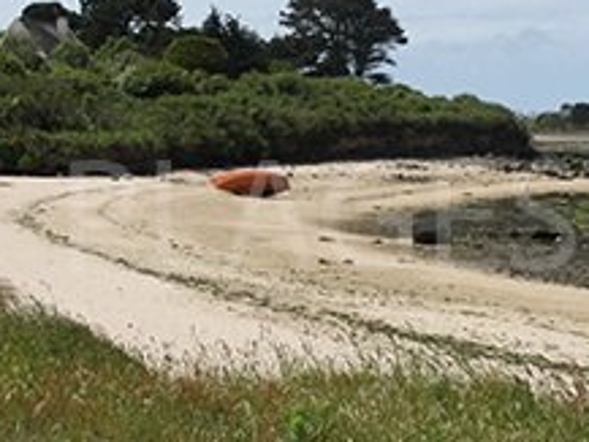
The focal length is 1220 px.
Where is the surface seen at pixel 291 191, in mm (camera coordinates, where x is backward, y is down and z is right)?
(-48301, -1192, -88)

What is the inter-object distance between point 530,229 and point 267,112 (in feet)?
97.8

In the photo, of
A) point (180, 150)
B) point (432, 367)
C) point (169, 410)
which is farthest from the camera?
point (180, 150)

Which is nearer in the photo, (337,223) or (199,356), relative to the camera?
(199,356)

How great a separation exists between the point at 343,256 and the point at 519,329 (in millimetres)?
10176

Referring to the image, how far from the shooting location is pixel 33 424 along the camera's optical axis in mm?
8470

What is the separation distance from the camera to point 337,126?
6796 cm

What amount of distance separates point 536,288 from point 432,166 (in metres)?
42.5

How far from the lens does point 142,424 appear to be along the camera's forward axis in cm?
799

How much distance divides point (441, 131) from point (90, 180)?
33.5 metres

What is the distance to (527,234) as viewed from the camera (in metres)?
34.0

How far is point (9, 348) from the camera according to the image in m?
10.3

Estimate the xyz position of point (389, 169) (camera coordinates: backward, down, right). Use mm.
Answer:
(-61731, -2624, 4837)

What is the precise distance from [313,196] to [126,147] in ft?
33.1

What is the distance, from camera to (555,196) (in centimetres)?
4773

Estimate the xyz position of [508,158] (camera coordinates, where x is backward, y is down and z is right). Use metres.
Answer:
(-76.38, -3.94, 13.53)

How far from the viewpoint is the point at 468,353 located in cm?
1487

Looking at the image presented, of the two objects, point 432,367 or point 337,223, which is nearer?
point 432,367

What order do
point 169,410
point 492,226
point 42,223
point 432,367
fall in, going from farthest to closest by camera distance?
point 492,226 > point 42,223 > point 432,367 > point 169,410

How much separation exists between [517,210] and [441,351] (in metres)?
28.1

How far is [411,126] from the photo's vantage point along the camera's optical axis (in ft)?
241

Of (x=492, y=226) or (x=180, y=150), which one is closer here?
(x=492, y=226)

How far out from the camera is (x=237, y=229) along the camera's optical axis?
33.9 m
